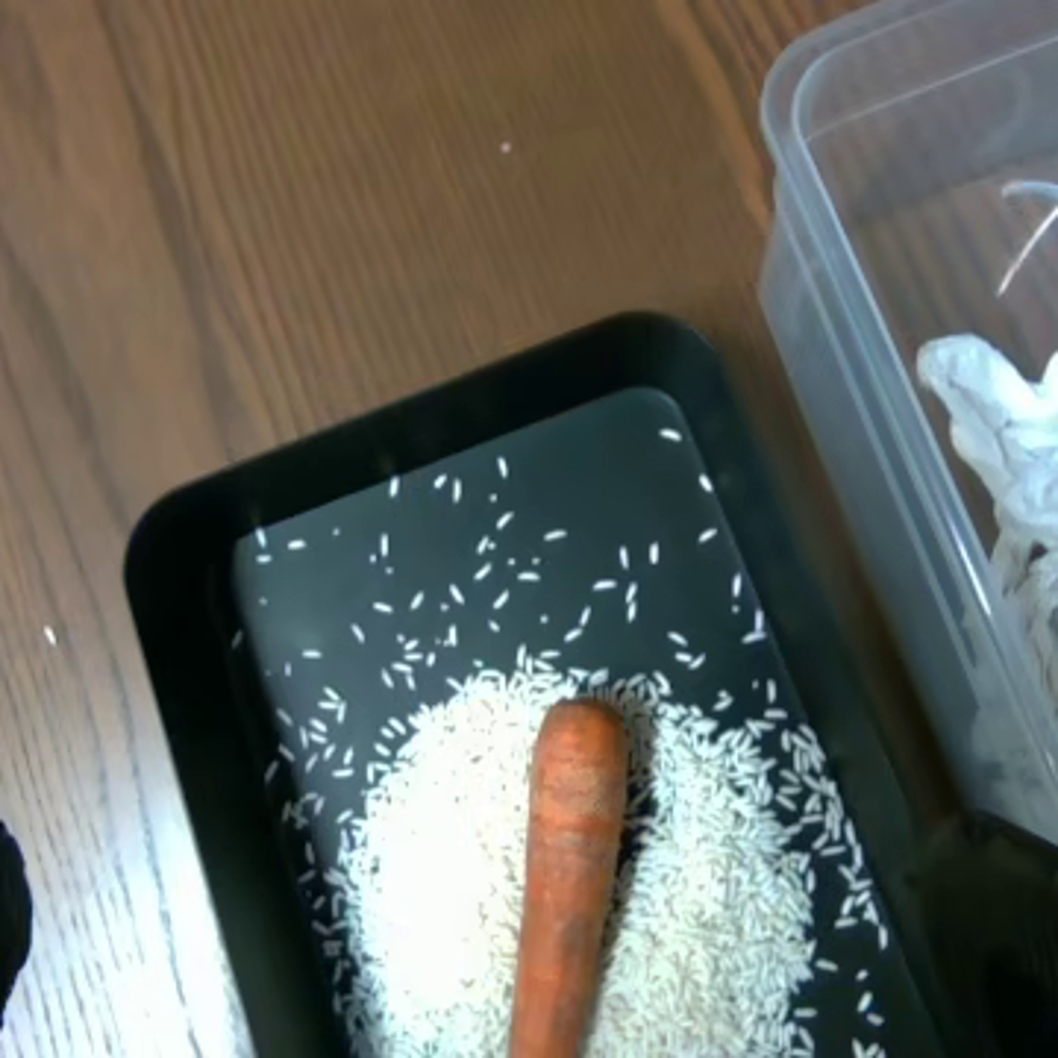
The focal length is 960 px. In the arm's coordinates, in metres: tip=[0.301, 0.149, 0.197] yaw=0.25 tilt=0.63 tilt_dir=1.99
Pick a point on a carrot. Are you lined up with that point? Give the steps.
Carrot: pixel (580, 768)
Where the gripper would land if lowered vertically: (539, 754)
Gap right in the picture ≈ 0.011 m
Gap up in the picture ≈ -0.004 m
Picture right, in the arm's axes = (cos(yaw), sin(yaw)) = (cos(0.25), sin(0.25)) = (0.969, 0.247)
Picture up, in the arm's axes = (-sin(yaw), cos(yaw)) = (-0.247, 0.969)
Move = gap right · picture right + gap up · picture up = 0.011 · (0.969, 0.247) + (-0.004) · (-0.247, 0.969) = (0.012, -0.001) m
Goal = tip + move = (0.301, 0.149) + (0.012, -0.001) = (0.313, 0.148) m
Distance to move = √(0.012² + (-0.001)²) = 0.012 m
Lined up (within 0.02 m)? 0.012 < 0.02, so yes
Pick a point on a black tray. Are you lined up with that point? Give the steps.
Black tray: pixel (565, 409)
Where the gripper would land if lowered vertically: (539, 754)
Gap right in the picture ≈ 0.008 m
Gap up in the picture ≈ 0.107 m
Picture right, in the arm's axes = (cos(yaw), sin(yaw)) = (cos(0.25), sin(0.25)) = (0.969, 0.247)
Picture up, in the arm's axes = (-sin(yaw), cos(yaw)) = (-0.247, 0.969)
Move = gap right · picture right + gap up · picture up = 0.008 · (0.969, 0.247) + 0.107 · (-0.247, 0.969) = (-0.019, 0.106) m
Goal = tip + move = (0.301, 0.149) + (-0.019, 0.106) = (0.282, 0.255) m
Distance to move = √((-0.019)² + 0.106²) = 0.108 m
Lined up (within 0.02 m)? 0.108 ≥ 0.02, so no
